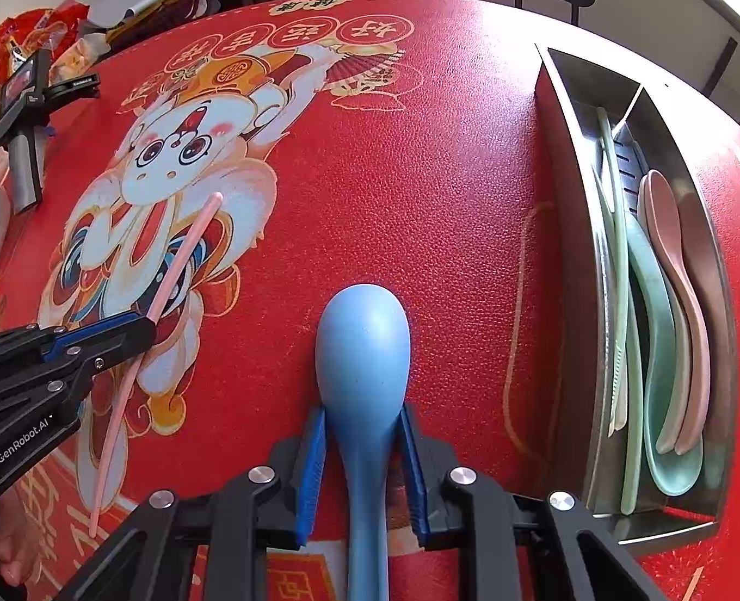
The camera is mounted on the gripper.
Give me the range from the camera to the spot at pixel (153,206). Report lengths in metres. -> 0.184
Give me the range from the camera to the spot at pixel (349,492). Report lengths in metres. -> 0.112
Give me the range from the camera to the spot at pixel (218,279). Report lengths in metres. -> 0.159
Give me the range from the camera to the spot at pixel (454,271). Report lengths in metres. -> 0.148
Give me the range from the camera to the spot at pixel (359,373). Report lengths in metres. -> 0.111
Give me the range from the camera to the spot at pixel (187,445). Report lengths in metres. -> 0.131
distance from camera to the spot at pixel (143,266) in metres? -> 0.168
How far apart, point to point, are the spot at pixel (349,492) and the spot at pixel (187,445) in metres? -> 0.081
